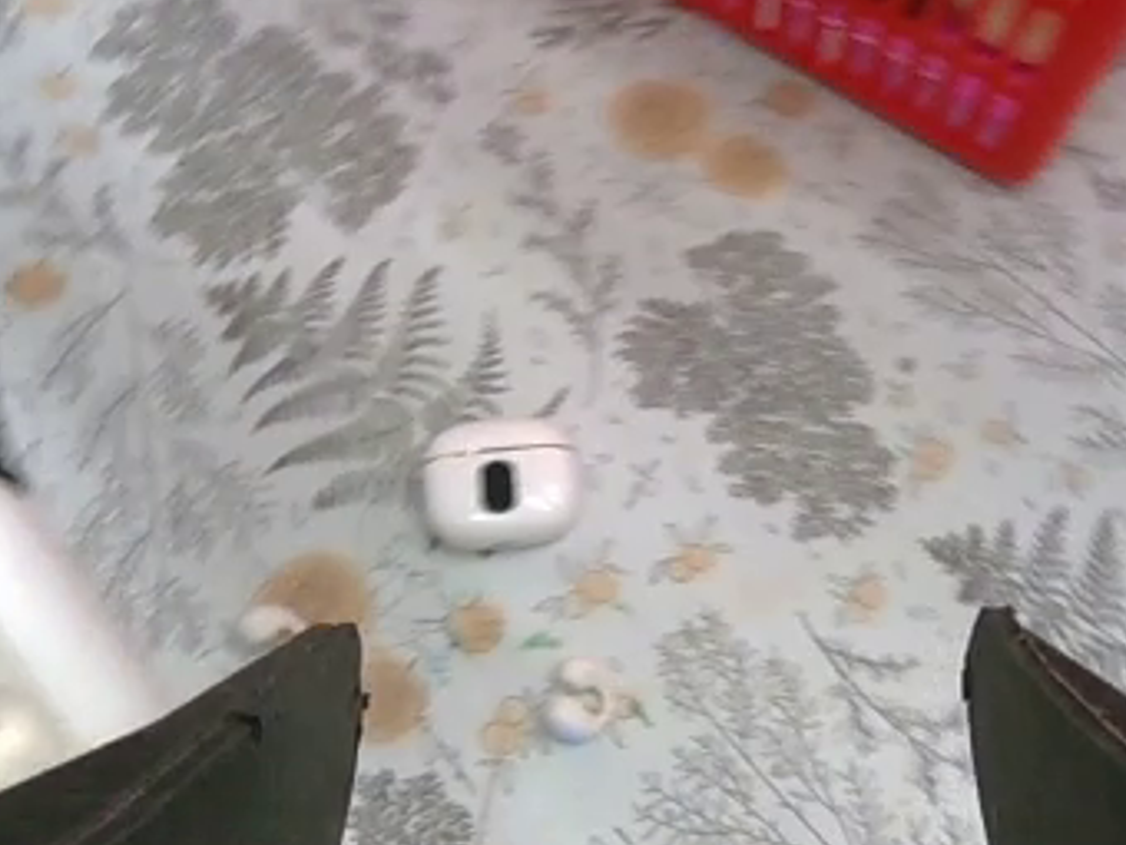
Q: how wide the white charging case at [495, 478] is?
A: Around 0.054 m, I'd say.
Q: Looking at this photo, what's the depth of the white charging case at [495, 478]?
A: About 0.443 m.
